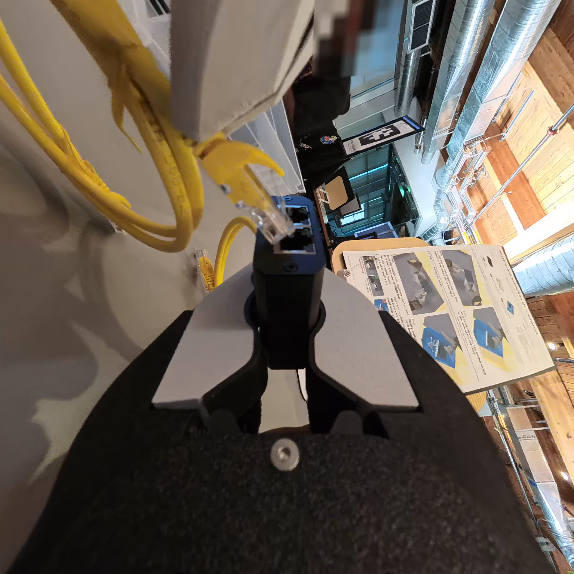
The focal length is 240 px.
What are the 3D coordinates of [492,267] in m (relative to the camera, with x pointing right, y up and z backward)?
(0.461, 0.045, -0.545)

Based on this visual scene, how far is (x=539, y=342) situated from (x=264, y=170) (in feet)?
2.143

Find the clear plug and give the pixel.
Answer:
(273, 225)

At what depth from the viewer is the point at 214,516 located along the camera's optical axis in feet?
0.135

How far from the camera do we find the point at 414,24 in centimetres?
379.4

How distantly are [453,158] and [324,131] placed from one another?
13.375ft

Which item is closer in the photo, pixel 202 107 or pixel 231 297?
pixel 202 107

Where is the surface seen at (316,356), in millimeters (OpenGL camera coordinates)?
(9, -21, -75)

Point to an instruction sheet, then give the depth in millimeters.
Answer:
(452, 311), 472 millimeters

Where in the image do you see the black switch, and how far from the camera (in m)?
(284,279), 0.067 m

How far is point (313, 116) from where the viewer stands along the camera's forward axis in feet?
3.596

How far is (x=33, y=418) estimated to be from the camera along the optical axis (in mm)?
106

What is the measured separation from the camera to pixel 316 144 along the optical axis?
1.209 meters

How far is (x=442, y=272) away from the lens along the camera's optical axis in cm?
49.9

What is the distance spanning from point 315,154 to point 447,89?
3.823 meters

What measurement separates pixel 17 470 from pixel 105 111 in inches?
9.03

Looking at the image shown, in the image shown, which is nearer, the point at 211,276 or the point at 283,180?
the point at 211,276

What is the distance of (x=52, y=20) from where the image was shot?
163 millimetres

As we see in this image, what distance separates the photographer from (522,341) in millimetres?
493

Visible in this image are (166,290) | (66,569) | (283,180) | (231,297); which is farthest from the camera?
(283,180)
